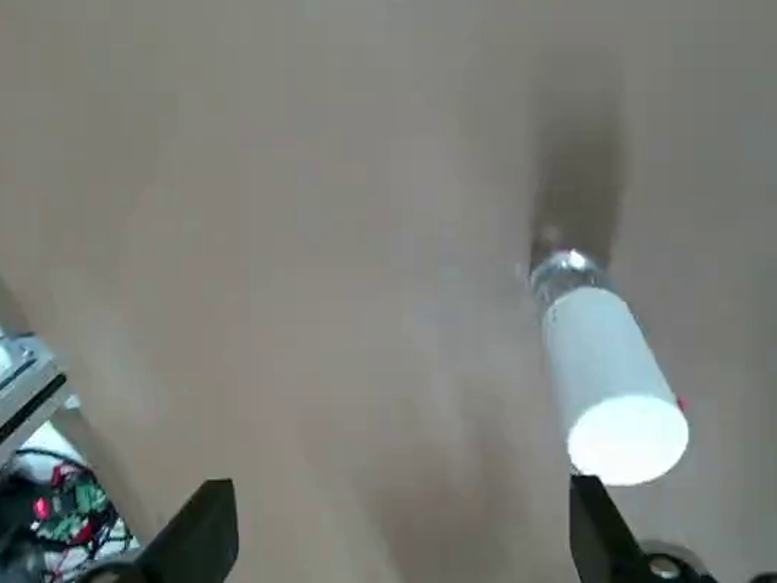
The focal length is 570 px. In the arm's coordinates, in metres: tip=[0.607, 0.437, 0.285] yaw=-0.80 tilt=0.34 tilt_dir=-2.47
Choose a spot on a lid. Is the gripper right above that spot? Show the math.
Lid: pixel (609, 383)
Where the gripper would land: (441, 187)
Offset right in the image ≈ 0.086 m
Offset up in the image ≈ -0.047 m
Image right, in the arm's axes = (cos(yaw), sin(yaw)) = (cos(-0.80), sin(-0.80)) = (0.697, -0.717)
Image up, in the arm's axes = (-sin(yaw), cos(yaw)) = (0.717, 0.697)
Move = offset right × image right + offset up × image up = 0.086 × (0.697, -0.717) + (-0.047) × (0.717, 0.697) = (0.026, -0.094) m
Goal = tip + move = (0.607, 0.437) + (0.026, -0.094) = (0.633, 0.343) m
Length of the move = √(0.026² + (-0.094)²) = 0.098 m
Lined up (within 0.02 m)? 0.098 ≥ 0.02, so no
